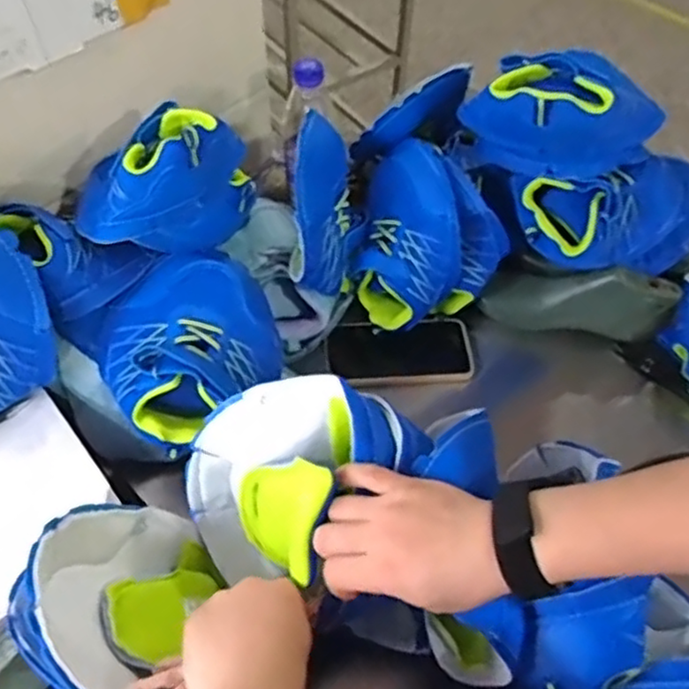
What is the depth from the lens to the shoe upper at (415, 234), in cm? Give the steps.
Opposite edges: (424, 141), (393, 330)
Real span across the view ≈ 20.6 cm
Span in the image = √((424 − 393)² + (330 − 141)²) = 192 px
Focal length ≈ 680 px
Distance = focal length × real span / span in the image = 680 × 20.6 / 192 = 73.0 cm
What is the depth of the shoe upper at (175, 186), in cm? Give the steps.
Opposite edges: (82, 190), (255, 190)
Real span across the view ≈ 15.6 cm
Span in the image = 255 − 82 = 173 px
Distance = focal length × real span / span in the image = 680 × 15.6 / 173 = 61.3 cm
